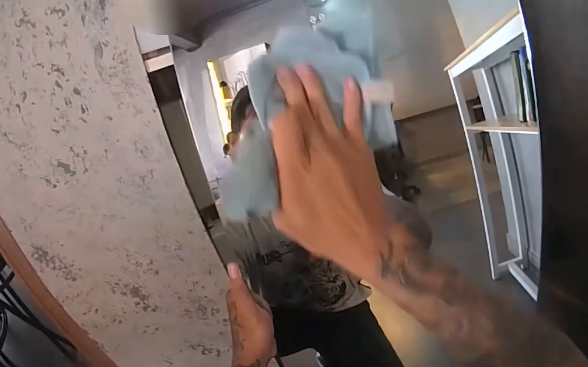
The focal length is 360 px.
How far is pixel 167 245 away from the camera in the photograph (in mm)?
548

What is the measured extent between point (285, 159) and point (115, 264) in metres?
0.398

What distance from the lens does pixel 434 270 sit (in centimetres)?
27.7

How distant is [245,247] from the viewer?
2.653ft

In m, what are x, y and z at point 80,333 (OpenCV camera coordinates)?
(-0.399, 0.296, 0.543)

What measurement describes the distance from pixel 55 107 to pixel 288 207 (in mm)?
351

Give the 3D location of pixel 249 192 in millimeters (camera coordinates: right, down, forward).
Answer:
(-37, 8, 293)

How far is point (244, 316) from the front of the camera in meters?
0.393

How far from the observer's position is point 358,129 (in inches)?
12.68

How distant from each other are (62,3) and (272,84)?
0.310m

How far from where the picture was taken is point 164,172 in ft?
1.641

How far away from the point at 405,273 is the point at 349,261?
0.048 meters

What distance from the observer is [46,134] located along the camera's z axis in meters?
0.405

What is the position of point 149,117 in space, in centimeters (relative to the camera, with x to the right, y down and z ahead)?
(-19.9, -8.4, 45.7)

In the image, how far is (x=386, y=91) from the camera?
1.069 feet

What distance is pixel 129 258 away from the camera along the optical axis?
1.738 ft
